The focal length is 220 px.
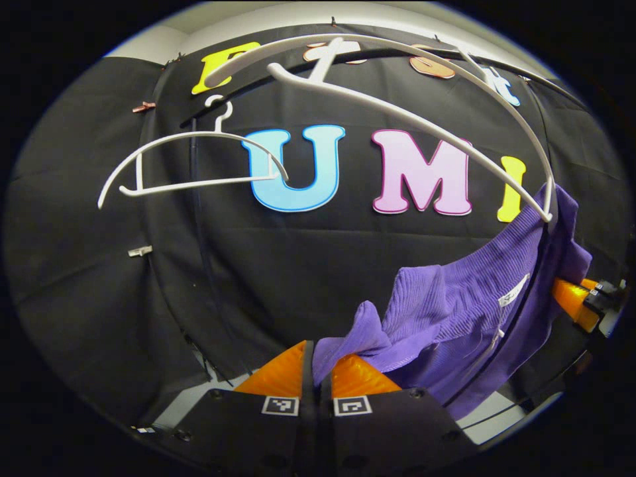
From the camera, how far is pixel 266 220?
66.2cm

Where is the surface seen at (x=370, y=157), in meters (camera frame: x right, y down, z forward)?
(0.151, -0.270, 0.565)

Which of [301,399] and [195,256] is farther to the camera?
[195,256]

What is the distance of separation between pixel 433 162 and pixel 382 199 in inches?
8.39

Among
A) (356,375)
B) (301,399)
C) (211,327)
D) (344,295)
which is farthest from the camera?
(211,327)

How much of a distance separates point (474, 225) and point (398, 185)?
307 mm

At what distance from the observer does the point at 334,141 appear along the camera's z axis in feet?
1.835

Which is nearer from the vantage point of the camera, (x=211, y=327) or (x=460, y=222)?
(x=460, y=222)

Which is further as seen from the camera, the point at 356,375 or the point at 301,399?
the point at 356,375

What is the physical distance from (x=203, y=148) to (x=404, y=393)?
830 millimetres

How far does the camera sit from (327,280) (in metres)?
0.692

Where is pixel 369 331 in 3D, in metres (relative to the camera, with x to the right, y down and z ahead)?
(0.031, 0.064, 0.115)

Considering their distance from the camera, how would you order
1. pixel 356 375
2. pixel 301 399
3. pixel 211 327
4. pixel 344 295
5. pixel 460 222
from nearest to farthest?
pixel 301 399, pixel 356 375, pixel 460 222, pixel 344 295, pixel 211 327

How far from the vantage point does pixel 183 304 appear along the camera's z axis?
2.695ft

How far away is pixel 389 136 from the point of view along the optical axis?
0.531 m

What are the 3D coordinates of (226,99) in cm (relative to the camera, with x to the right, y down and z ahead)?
(-14.4, -25.1, 24.3)

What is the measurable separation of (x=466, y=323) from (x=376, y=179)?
20.05 inches

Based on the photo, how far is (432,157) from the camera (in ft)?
1.725

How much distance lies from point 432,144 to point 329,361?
26.31 inches

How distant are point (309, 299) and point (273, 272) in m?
0.166

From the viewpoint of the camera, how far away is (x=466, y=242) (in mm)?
580

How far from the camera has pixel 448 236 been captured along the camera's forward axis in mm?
583

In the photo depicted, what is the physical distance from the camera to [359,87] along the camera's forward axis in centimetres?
50.0
